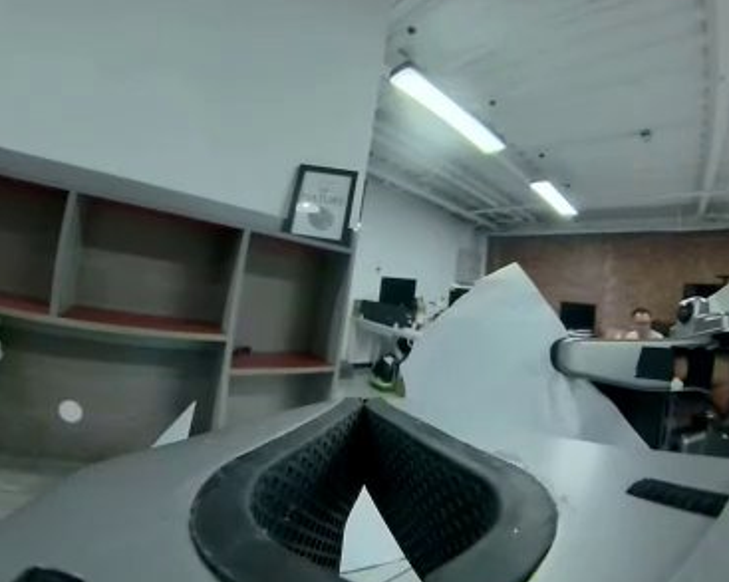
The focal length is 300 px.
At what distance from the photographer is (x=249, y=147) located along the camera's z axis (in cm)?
63.6

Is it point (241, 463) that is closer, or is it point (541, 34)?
point (241, 463)

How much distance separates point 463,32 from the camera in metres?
1.53

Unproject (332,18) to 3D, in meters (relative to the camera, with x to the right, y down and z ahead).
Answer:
(-0.097, -0.858, 0.721)

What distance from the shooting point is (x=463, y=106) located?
1.84 meters

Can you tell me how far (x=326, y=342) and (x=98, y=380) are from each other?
52.1cm

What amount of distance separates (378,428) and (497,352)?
0.13 meters

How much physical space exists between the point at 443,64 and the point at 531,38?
684mm

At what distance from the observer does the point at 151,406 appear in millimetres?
565

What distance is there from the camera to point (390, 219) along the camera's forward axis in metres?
4.38

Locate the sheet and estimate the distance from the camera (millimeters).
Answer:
(493,352), 200 millimeters

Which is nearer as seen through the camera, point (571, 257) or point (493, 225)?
point (571, 257)

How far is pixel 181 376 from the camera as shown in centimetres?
60.3

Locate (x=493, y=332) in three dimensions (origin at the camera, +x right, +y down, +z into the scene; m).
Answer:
(0.090, 0.030, 0.203)

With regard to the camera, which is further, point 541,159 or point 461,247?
point 461,247

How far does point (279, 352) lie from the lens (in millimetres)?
744

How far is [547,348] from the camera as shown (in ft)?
0.65

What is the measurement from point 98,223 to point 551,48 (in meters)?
2.58
